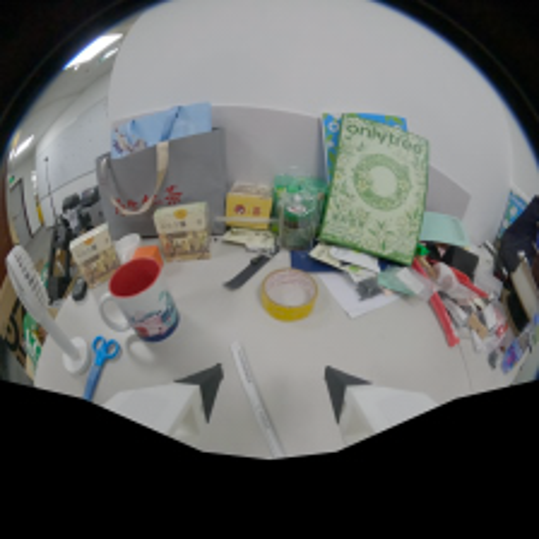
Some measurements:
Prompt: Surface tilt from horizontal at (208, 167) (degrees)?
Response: 88°

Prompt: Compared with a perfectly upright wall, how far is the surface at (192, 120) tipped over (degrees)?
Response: 2°

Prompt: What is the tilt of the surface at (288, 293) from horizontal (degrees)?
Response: 2°

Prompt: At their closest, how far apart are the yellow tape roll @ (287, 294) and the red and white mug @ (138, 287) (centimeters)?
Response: 12 cm

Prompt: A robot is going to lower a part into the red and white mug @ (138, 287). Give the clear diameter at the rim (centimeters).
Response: 8 cm

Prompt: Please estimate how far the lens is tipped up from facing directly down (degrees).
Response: 51°

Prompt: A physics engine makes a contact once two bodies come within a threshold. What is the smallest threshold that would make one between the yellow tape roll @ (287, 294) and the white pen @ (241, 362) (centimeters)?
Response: 6 cm

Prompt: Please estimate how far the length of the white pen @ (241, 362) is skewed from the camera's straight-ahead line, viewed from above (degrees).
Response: 22°

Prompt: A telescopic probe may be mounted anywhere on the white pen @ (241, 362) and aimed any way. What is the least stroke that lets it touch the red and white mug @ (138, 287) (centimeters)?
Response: 9 cm

